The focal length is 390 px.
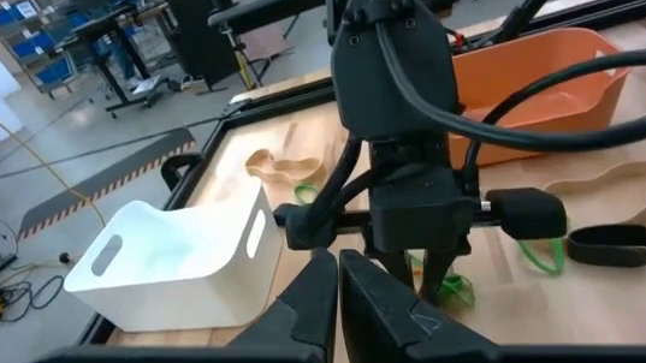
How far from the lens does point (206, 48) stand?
3521mm

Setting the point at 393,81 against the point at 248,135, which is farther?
the point at 248,135

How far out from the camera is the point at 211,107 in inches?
138.78

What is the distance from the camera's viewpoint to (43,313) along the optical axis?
1.883 meters

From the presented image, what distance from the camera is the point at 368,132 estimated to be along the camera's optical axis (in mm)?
202

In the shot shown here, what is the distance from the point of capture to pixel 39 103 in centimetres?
531.4

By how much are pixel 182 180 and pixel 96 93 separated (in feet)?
17.457

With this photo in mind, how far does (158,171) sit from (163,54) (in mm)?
2558

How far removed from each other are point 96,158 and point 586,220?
12.770 ft

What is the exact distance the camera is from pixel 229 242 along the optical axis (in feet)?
1.496

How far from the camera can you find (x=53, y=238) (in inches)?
98.47

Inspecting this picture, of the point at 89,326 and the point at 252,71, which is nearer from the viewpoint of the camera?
the point at 89,326

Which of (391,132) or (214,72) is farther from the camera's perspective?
(214,72)

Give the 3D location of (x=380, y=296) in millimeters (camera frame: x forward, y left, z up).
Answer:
(76, -11, -22)

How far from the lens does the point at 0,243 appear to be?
2.689 meters

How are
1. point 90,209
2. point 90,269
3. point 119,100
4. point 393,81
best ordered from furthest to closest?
1. point 119,100
2. point 90,209
3. point 90,269
4. point 393,81

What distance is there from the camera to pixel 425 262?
0.916 feet

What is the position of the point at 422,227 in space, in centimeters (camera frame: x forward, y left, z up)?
(21.7, -5.5, -2.6)

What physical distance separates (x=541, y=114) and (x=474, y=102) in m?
0.079

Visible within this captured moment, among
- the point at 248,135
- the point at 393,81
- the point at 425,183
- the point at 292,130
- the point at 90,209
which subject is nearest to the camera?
the point at 393,81

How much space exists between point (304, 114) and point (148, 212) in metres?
0.333

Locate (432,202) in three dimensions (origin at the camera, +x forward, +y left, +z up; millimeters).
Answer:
(211, -58, -11)

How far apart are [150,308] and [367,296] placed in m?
0.339
